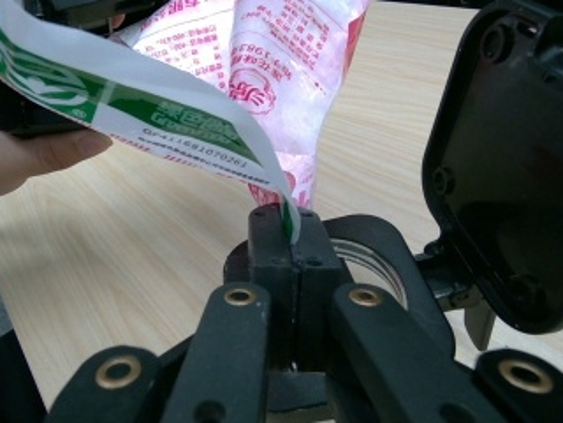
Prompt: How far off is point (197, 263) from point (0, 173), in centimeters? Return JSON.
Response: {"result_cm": 13.4}

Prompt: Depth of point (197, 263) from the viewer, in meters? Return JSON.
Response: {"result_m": 0.269}

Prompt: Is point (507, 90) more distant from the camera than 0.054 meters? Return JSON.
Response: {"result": true}

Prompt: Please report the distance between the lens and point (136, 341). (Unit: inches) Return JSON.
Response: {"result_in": 9.1}

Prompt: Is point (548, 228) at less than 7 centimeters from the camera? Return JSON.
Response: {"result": false}

